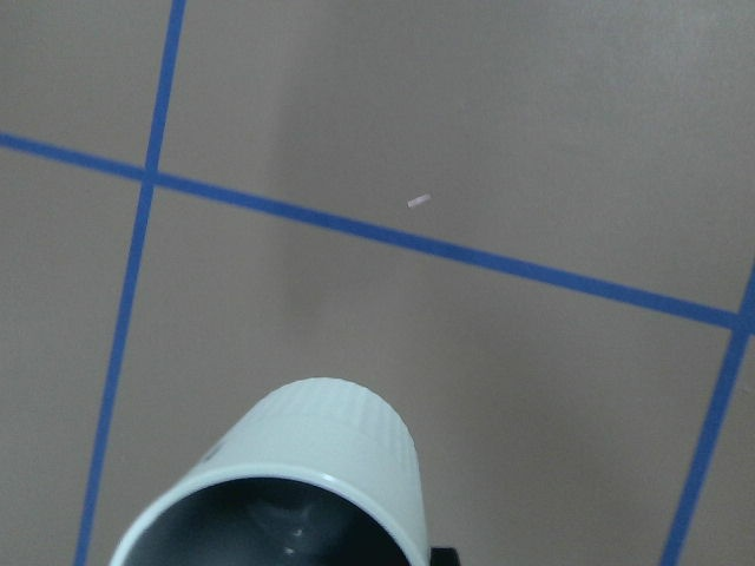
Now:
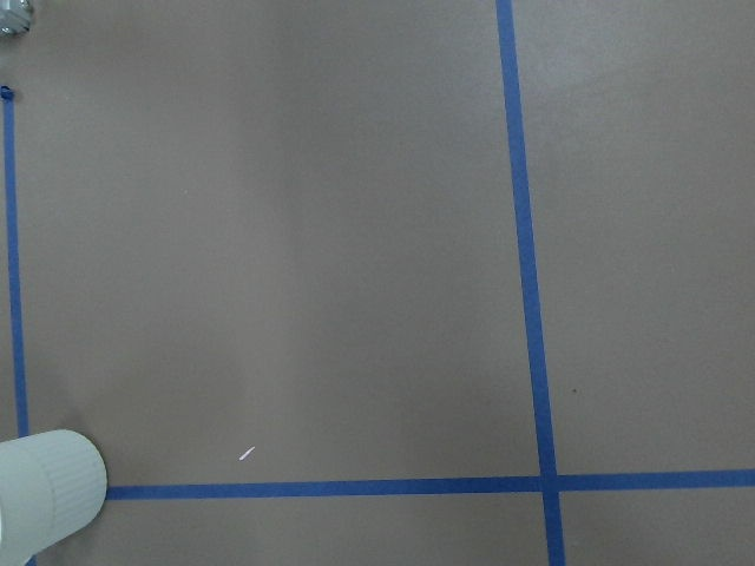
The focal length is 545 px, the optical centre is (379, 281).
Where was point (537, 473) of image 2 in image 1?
[734, 310]
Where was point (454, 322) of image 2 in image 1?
[710, 125]
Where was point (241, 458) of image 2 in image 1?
[409, 204]
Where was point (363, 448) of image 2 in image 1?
[551, 232]
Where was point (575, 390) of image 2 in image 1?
out of view
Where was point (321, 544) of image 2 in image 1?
[468, 315]
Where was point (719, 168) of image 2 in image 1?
out of view
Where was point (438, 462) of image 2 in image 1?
[629, 269]
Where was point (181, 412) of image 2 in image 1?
[353, 134]
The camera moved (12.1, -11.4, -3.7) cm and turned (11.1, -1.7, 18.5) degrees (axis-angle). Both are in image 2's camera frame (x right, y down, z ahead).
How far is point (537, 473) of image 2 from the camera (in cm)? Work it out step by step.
In image 1: (734, 310)
Lens distortion: small
With the camera's turn undone = (734, 310) rotated by (-11.1, 1.7, -18.5) degrees = (768, 296)
Disparity in x = 768 - 537 = 231 px
Pixels from centre = 768 - 379 = 389 px
Depth = (focal length · move right - pixels from centre · move ahead) / disparity = (545 · 12.1 - 389 · (-3.7)) / 231 = (6594.5 - (-1439.3)) / 231 = 8033.8 / 231 = 34.8 cm
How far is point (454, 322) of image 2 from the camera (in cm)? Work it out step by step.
In image 1: (710, 125)
Lens distortion: small
With the camera's turn undone = (710, 125) rotated by (-11.1, 1.7, -18.5) degrees = (666, 137)
Disparity in x = 666 - 454 = 212 px
Pixels from centre = 666 - 379 = 287 px
Depth = (focal length · move right - pixels from centre · move ahead) / disparity = (545 · 12.1 - 287 · (-3.7)) / 212 = (6594.5 - (-1061.9)) / 212 = 7656.4 / 212 = 36.1 cm
